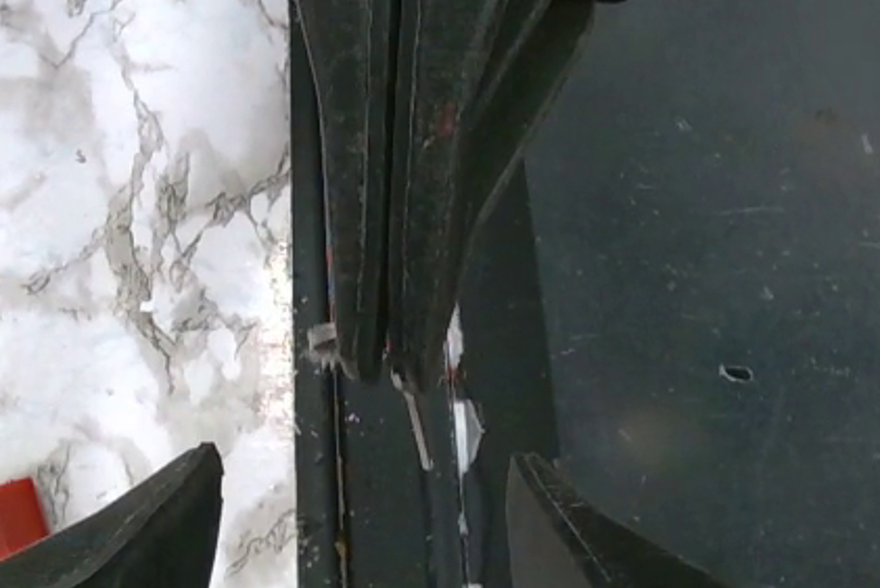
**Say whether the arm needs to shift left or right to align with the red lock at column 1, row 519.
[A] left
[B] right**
A

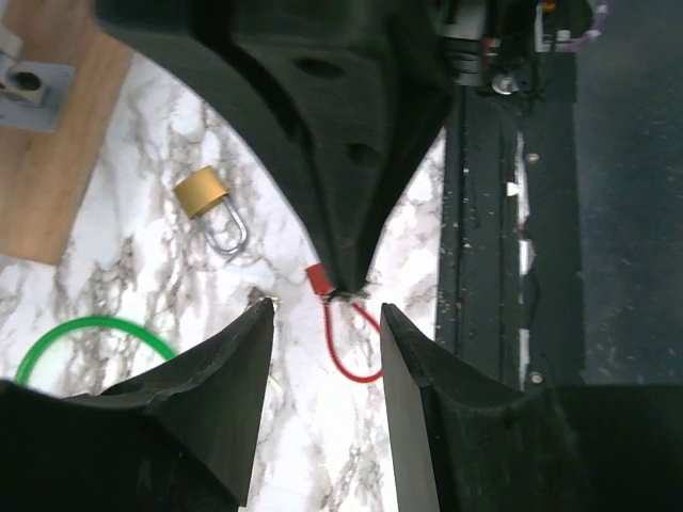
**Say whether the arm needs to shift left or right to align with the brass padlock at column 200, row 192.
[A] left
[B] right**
A

